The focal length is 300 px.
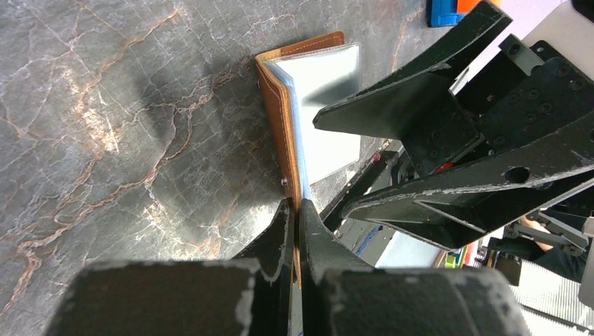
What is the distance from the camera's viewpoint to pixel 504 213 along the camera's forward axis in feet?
0.52

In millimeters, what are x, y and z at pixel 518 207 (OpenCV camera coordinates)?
(110, 19, 153)

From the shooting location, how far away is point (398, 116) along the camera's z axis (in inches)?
8.02

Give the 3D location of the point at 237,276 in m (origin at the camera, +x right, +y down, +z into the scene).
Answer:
(-0.007, 0.012, 0.033)

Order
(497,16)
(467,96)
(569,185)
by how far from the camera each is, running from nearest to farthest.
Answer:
(569,185) → (497,16) → (467,96)

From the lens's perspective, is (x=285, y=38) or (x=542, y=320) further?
(x=542, y=320)

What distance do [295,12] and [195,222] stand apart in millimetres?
146

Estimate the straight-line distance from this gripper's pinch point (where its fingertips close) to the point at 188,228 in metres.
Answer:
0.06

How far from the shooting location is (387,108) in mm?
195

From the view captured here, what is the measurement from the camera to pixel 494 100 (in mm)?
183

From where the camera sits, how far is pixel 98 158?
123 millimetres

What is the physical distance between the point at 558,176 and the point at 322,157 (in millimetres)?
147

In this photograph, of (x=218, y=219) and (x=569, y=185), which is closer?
(x=569, y=185)

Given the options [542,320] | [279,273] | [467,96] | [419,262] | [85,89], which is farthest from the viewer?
[542,320]

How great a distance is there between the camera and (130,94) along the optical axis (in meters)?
0.13

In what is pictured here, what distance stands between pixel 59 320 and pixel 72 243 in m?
0.12

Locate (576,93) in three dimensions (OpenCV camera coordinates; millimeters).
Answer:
(130, -36, 142)

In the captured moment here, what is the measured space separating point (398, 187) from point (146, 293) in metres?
0.13

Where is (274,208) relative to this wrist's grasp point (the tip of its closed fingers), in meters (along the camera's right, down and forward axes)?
(-0.017, 0.010, 0.068)

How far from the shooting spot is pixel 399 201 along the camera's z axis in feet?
0.49

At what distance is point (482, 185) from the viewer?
139mm

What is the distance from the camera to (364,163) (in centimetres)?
32.2

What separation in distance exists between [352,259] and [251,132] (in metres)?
0.12

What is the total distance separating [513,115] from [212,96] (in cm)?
16.3

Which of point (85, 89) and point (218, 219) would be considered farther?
point (218, 219)

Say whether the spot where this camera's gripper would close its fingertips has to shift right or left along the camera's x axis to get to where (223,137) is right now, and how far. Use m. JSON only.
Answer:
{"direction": "left", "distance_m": 0.042}

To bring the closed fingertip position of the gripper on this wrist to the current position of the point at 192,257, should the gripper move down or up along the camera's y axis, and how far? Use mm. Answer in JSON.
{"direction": "down", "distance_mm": 31}
